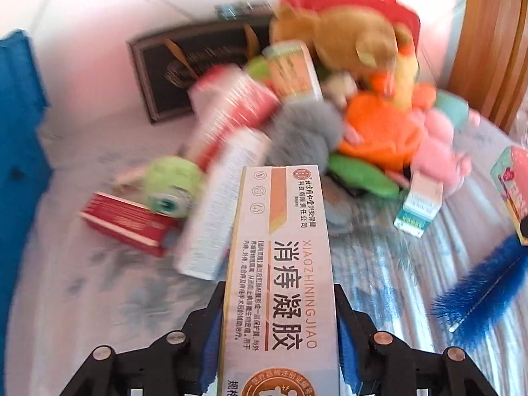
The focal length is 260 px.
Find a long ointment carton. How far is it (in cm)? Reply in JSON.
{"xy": [280, 296], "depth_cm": 9.7}
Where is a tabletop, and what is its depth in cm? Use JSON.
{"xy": [112, 309], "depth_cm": 20.8}
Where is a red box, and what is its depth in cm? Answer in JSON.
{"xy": [128, 224], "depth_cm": 25.0}
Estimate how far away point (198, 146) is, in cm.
26.5
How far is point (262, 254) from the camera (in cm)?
11.0
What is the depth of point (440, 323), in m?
0.193
